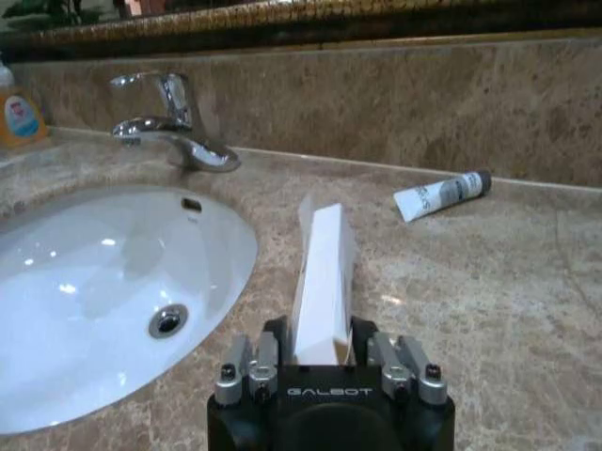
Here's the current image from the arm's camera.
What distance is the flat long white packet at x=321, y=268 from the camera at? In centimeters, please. 23.5 centimeters
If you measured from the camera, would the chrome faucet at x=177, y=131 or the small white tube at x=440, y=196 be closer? The small white tube
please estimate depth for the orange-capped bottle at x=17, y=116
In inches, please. 28.4 inches
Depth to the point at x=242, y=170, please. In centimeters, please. 49.9 centimeters
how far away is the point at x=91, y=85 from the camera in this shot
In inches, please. 26.9 inches
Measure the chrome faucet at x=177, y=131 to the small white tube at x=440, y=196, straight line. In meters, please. 0.380 meters
